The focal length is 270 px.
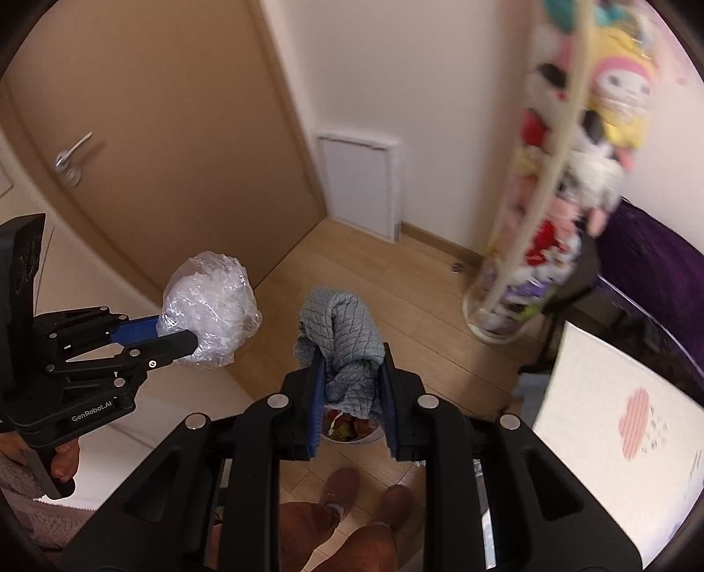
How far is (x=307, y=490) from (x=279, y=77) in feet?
4.804

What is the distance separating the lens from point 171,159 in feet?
2.049

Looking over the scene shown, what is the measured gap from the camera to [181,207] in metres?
0.736

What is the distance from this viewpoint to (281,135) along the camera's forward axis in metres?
0.916

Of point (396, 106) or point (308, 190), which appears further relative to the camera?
point (308, 190)

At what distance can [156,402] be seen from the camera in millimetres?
386

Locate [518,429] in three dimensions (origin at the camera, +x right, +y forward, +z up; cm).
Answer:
(5.0, 6.1, -4.4)

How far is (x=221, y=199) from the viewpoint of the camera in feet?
2.806

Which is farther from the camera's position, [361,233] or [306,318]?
[361,233]

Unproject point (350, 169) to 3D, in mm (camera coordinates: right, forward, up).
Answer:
(-5, 1055, 469)

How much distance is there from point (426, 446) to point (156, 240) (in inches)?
37.00

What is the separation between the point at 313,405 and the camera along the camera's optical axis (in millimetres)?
81

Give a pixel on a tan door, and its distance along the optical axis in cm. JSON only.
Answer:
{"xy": [176, 132], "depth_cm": 59.2}

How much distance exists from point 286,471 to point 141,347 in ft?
2.929

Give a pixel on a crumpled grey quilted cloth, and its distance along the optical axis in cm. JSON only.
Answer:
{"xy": [343, 330], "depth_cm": 11.6}

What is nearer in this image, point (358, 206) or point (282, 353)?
point (282, 353)

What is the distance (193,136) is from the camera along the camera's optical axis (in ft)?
2.118

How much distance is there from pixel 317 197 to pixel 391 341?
763mm

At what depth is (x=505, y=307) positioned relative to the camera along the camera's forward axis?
74.1 cm
